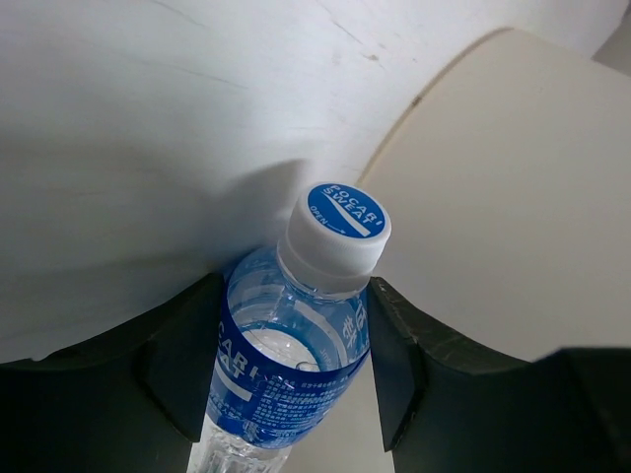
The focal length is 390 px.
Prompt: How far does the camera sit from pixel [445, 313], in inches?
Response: 7 in

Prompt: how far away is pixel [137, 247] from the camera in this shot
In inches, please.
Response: 4 in

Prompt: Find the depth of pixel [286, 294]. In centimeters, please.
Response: 12 cm

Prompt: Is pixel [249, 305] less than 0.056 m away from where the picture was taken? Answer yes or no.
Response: no

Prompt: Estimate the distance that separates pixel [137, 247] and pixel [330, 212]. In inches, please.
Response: 2 in

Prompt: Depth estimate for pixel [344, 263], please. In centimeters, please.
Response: 11 cm

